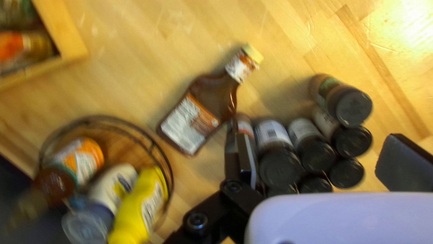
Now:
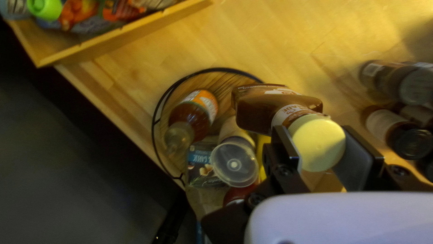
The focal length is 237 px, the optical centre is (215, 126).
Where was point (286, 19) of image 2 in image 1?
[158, 75]
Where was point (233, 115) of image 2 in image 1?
[118, 159]
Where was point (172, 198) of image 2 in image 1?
hidden
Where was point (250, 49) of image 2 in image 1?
[130, 99]
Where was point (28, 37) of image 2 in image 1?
out of view
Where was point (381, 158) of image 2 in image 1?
on the gripper
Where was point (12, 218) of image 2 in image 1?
out of view
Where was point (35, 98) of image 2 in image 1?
out of view
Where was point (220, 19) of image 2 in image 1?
[99, 71]
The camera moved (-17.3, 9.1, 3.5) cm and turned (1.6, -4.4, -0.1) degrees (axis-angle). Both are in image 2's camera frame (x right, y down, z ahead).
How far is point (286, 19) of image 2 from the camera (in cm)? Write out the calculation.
Match in image 1: (158, 75)
Lens distortion: small
Without the rotation = (158, 75) rotated by (-1.6, 4.4, 0.1) degrees = (177, 83)
Parallax in x = 177 − 286 = -109 px
Pixels from centre = 177 − 215 = -38 px
Depth = (focal length × move right − pixels from centre × move ahead) ÷ parallax = (237 × (-17.3) − (-38) × 3.5) ÷ (-109) = (-4100.1 − (-133)) ÷ (-109) = -3967.1 ÷ (-109) = 36.4 cm
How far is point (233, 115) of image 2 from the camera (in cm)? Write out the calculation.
Match in image 1: (118, 159)
Lens distortion: small
Without the rotation = (118, 159) rotated by (-1.6, 4.4, 0.1) degrees = (138, 165)
Parallax in x = 138 − 233 = -95 px
Pixels from centre = 138 − 215 = -77 px
Depth = (focal length × move right − pixels from centre × move ahead) ÷ parallax = (237 × (-17.3) − (-77) × 3.5) ÷ (-95) = (-4100.1 − (-269.5)) ÷ (-95) = -3830.6 ÷ (-95) = 40.3 cm
